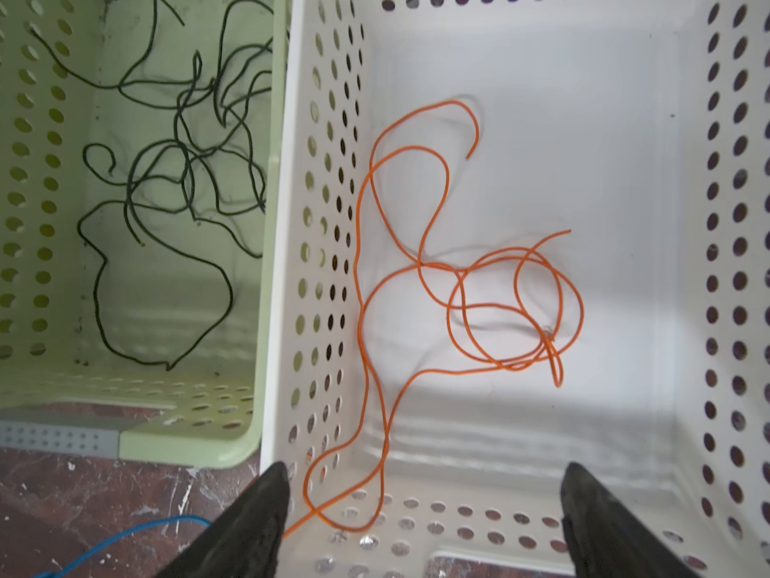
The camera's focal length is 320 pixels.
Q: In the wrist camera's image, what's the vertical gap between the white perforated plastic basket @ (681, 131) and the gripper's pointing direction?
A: I'd say 8.1 cm up.
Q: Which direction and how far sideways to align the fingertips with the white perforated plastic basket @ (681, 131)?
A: I'd say 14.7 cm to the right.
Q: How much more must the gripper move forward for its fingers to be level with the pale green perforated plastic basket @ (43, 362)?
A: The pale green perforated plastic basket @ (43, 362): 10.8 cm.
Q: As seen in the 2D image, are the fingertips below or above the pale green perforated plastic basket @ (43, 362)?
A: The fingertips appear below the pale green perforated plastic basket @ (43, 362) in the 2D image.
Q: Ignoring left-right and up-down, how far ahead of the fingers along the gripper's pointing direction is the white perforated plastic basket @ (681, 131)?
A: 14.3 cm.
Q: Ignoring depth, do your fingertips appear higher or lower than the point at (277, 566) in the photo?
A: The fingertips are higher in the photo.
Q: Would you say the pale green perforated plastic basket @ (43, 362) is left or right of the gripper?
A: Easy: left.
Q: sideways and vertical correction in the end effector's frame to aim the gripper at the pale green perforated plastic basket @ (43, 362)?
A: The sideways and vertical offset from the gripper's axis to the pale green perforated plastic basket @ (43, 362) is 25.4 cm to the left and 4.8 cm down.
